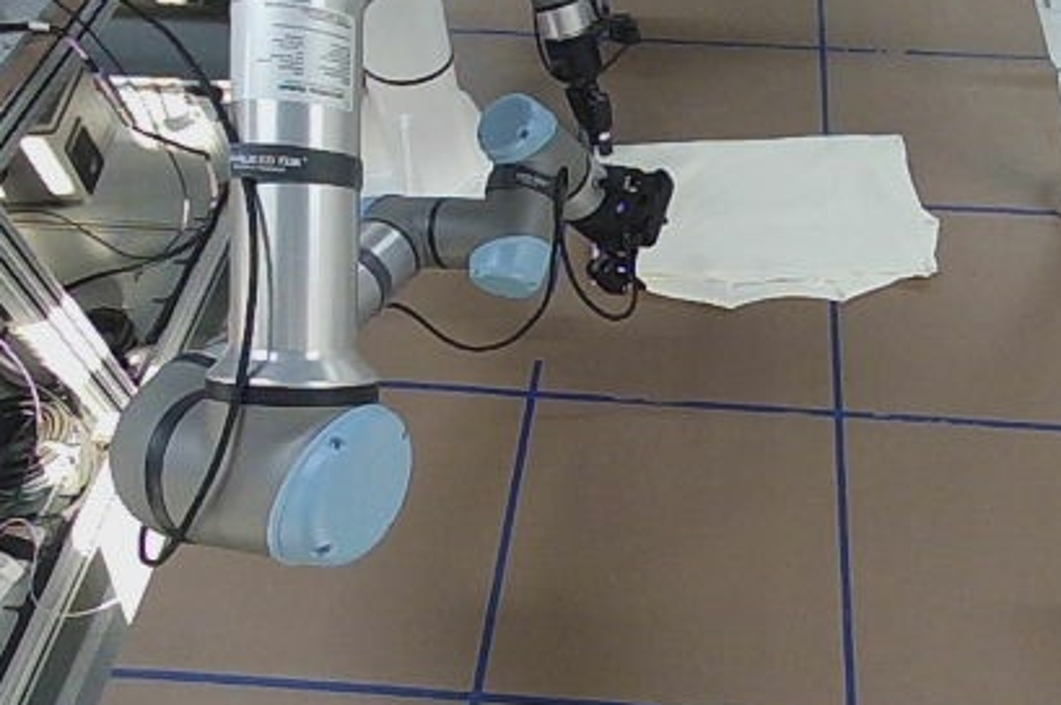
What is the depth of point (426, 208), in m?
0.985
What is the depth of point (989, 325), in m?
1.317
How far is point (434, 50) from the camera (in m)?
1.255
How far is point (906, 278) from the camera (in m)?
1.360
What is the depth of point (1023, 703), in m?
1.015
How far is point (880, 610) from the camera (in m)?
1.079
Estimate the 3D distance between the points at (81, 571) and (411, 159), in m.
1.177
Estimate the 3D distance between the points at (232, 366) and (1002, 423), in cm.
93.2
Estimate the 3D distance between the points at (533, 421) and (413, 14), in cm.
53.1
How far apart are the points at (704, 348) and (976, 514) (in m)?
0.410
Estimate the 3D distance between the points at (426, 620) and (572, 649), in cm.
16.6
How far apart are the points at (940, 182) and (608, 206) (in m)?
0.665
